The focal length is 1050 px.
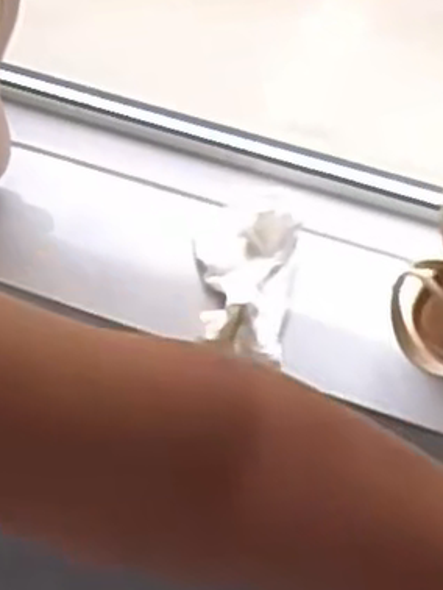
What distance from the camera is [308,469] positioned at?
0.40 m

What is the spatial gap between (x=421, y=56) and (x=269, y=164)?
267 millimetres

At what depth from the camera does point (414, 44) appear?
3.521 ft

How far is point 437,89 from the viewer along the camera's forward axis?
1.10m

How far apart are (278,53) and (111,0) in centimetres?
19.3

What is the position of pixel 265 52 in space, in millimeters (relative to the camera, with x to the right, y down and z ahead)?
(50, -266, 1132)

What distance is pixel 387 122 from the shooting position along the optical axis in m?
1.16

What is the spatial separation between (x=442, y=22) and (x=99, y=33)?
1.196 feet

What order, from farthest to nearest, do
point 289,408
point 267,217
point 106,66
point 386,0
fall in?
point 106,66, point 386,0, point 267,217, point 289,408

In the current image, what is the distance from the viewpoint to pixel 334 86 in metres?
1.15

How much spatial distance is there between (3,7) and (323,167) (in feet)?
1.06

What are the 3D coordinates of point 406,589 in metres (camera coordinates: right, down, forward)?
(0.067, 0.107, 0.417)

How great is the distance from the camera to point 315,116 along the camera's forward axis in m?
1.18

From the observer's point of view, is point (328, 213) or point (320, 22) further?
point (320, 22)

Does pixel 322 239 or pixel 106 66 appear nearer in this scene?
pixel 322 239

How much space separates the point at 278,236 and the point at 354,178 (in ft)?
0.33

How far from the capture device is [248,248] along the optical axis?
0.88 m

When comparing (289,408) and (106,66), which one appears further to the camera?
(106,66)

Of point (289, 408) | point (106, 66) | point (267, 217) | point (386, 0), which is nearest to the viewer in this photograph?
point (289, 408)

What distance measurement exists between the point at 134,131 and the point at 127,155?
22 millimetres

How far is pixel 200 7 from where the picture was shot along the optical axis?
3.568 feet

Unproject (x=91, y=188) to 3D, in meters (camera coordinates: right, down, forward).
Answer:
(-0.116, -0.095, 0.930)

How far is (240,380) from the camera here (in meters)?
0.40
